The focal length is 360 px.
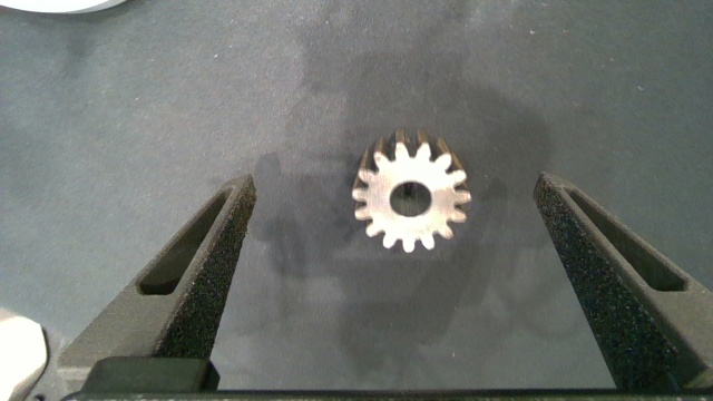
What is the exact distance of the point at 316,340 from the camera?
0.636 ft

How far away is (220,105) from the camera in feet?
0.484

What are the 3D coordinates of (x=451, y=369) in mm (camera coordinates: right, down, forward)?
(48, 90, 193)

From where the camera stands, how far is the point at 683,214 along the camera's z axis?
0.485 ft

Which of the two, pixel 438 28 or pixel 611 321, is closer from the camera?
pixel 611 321

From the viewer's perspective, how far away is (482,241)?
0.161 metres

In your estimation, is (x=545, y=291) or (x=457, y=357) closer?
(x=545, y=291)

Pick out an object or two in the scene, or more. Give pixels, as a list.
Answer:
- flat gear [411,201]

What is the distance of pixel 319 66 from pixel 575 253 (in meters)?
0.107

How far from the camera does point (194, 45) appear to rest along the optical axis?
0.456 feet

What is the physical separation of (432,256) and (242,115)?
0.104m

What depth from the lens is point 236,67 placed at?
14.1 centimetres

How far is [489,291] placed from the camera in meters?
0.171

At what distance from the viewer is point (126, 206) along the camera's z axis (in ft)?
0.562

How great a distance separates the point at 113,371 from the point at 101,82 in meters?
0.134

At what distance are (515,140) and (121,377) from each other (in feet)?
0.461

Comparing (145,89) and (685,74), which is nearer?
(685,74)

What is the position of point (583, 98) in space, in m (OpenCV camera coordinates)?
(0.082, -0.038, 0.134)
